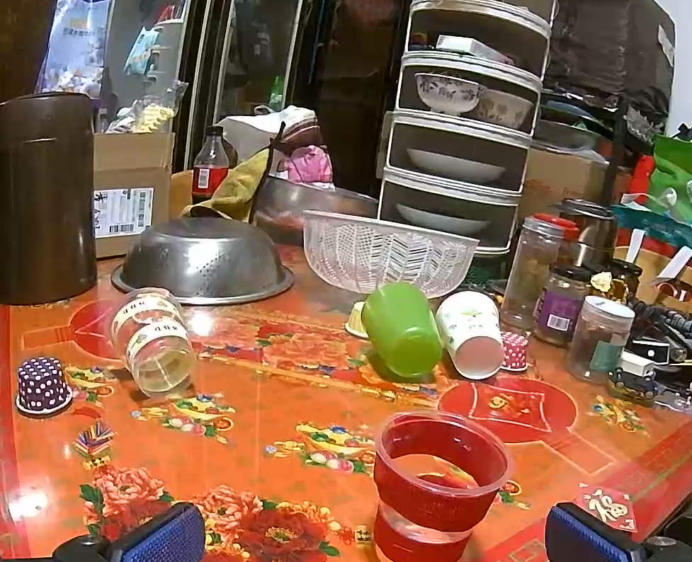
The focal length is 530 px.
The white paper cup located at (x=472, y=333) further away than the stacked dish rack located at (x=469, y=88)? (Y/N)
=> N
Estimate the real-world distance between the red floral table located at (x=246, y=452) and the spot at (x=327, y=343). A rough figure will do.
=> approximately 22 centimetres
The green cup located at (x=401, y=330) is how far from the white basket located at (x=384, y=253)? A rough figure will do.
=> approximately 17 centimetres
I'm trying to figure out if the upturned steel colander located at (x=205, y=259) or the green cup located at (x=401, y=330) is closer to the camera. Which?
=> the green cup
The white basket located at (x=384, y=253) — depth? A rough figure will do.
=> approximately 64 centimetres
